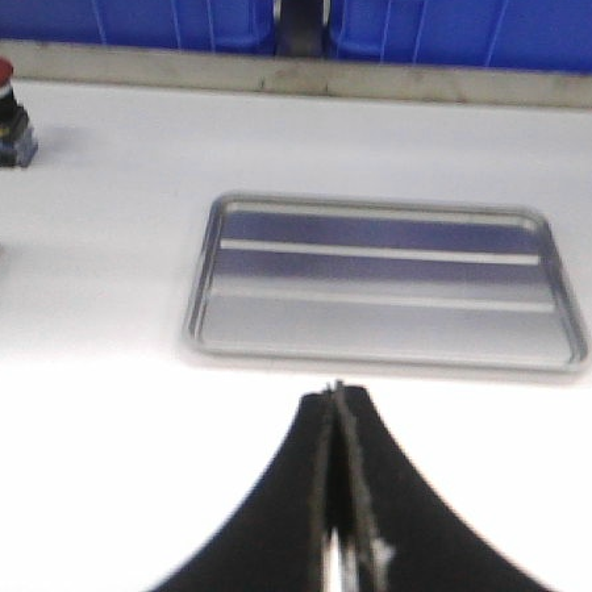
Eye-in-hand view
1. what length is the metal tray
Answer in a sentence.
A ruler laid along the metal tray would read about 23.6 centimeters.
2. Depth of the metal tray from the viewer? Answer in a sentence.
The distance between the lens and the metal tray is 41.4 centimeters.
